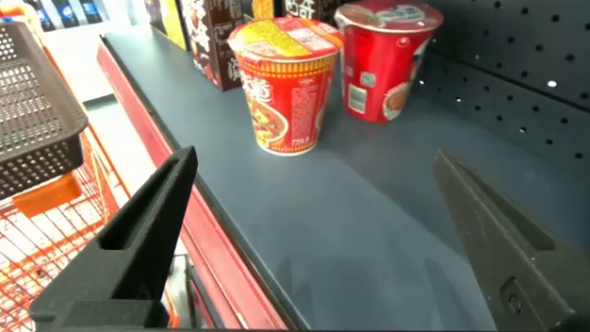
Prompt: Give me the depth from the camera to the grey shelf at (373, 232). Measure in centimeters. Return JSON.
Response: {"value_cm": 25.2}

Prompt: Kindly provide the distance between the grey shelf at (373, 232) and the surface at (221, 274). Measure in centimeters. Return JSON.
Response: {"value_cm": 12.9}

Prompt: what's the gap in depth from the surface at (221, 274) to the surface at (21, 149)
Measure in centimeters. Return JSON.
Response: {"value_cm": 15.1}

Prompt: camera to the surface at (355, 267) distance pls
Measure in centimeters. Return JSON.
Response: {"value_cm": 23.0}

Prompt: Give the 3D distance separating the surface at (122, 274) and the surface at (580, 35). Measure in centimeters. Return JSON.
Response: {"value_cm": 36.4}

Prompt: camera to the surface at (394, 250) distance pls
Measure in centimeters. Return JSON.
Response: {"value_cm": 24.1}

